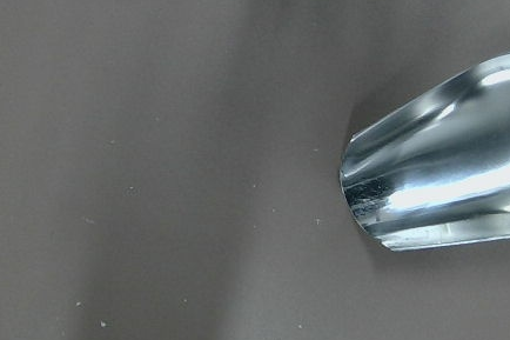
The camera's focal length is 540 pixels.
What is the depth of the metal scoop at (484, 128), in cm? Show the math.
Physical size ≈ 9.6 cm
Edges: (476, 66), (498, 238)
Size in the image = √((498 - 476)² + (238 - 66)²) = 173 px
Depth = focal length · physical size / size in the image = 540 · 9.6 / 173 = 30.0 cm
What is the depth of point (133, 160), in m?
0.331
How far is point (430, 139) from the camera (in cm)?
31.1
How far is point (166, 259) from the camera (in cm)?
32.6
